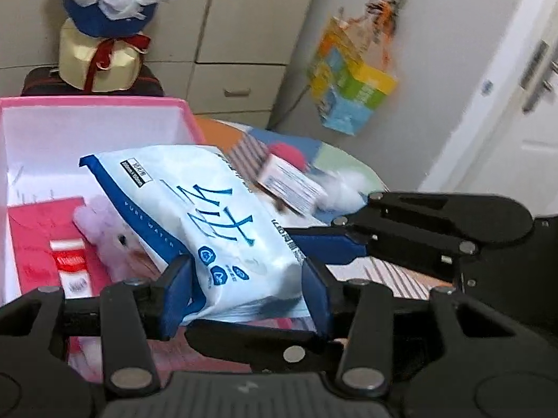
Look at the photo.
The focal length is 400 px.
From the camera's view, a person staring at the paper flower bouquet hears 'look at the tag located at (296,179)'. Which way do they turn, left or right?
Right.

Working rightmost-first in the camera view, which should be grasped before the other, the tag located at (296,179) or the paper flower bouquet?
The tag.

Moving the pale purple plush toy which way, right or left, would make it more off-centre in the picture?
Left.

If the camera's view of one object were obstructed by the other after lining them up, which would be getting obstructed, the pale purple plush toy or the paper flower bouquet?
The paper flower bouquet.

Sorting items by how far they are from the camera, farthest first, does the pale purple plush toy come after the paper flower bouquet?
Yes.

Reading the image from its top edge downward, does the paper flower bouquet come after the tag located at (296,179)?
No.

